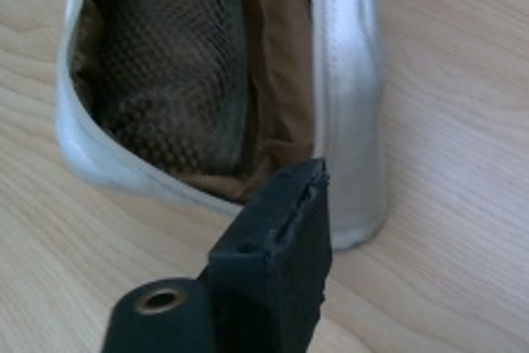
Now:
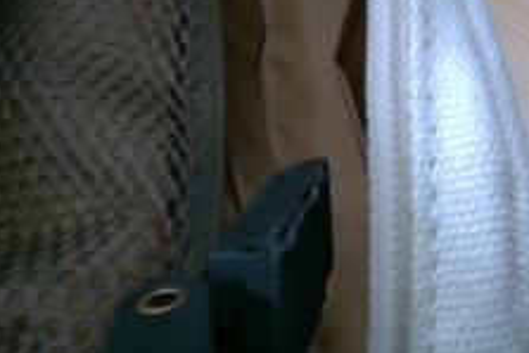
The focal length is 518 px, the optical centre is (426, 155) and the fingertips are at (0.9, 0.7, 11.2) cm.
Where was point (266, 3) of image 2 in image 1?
[263, 6]
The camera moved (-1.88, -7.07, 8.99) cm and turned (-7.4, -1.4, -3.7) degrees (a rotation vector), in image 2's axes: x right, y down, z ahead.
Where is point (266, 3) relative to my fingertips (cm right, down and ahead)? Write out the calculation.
In image 1: (263, 6)
Lens distortion: small
Corrected for the turn = (263, 6) rotated by (7.4, 1.4, 3.7) degrees = (282, -79)
Disparity in y = -79 − 3 = -82 px
Pixels from centre = -79 − 155 = -234 px
Depth = (focal length × move down − pixels from centre × move ahead) ÷ disparity = (518 × (-7.07) − (-234) × 8.99) ÷ (-82) = (-3662.26 − (-2103.66)) ÷ (-82) = -1558.6 ÷ (-82) = 19.0 cm
Right of the camera = (x − centre x) × depth ÷ focal length = (266 − 426) × 19.0 ÷ 518 = -5.9 cm
Down from the camera = (y − centre y) × depth ÷ focal length = (3 − 155) × 19.0 ÷ 518 = -5.6 cm
Offset = (right, down, depth) − fingertips = (-5.9, -5.6, 19.0) − (0.9, 0.7, 11.2) = (-6.8, -6.3, 7.8) cm
Is that point where the fingertips would close? no
